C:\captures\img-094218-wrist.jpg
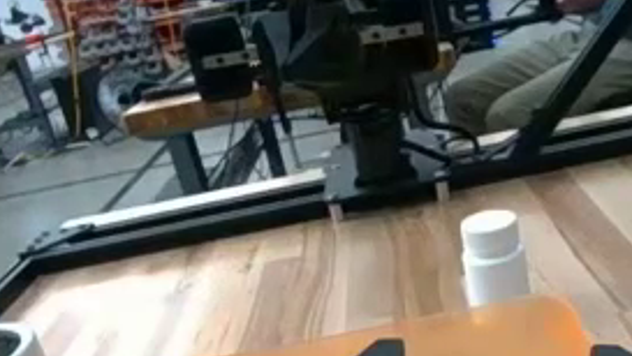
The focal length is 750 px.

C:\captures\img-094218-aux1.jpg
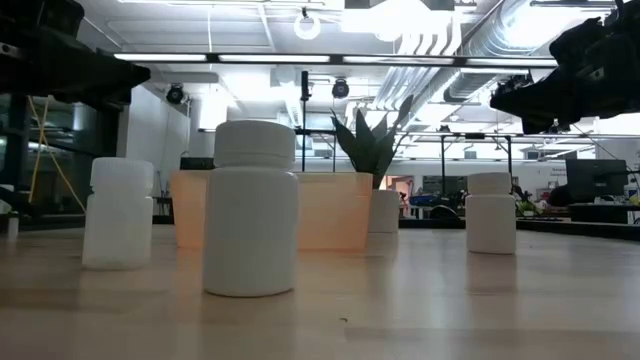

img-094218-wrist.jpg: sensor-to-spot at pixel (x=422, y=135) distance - 83.0 cm.
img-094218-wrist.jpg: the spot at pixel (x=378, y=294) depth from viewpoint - 57.7 cm.
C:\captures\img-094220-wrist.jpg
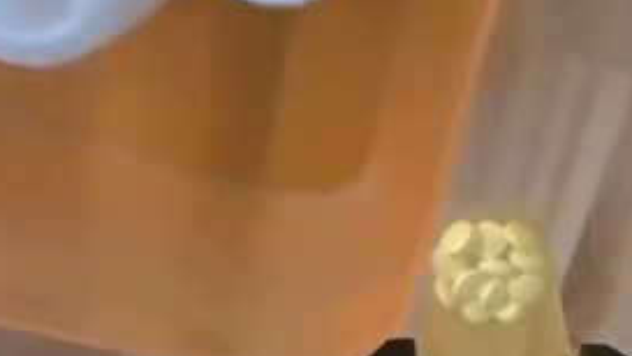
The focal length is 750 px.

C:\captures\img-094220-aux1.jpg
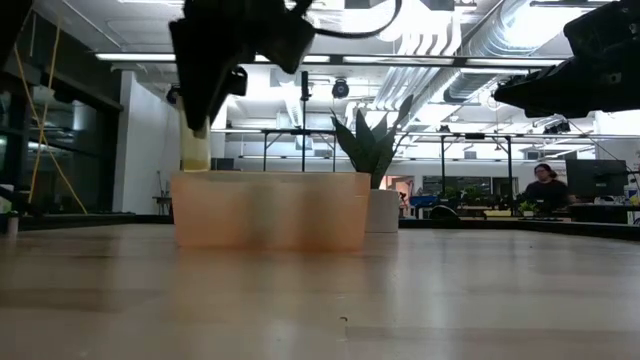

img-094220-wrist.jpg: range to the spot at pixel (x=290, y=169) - 20.8 cm.
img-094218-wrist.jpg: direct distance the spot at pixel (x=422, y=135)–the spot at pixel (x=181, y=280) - 30.3 cm.
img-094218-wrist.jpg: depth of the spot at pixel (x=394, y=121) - 75.0 cm.
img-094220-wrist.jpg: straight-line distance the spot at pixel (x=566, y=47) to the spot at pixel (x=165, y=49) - 10.1 cm.
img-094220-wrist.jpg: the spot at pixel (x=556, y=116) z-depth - 19.5 cm.
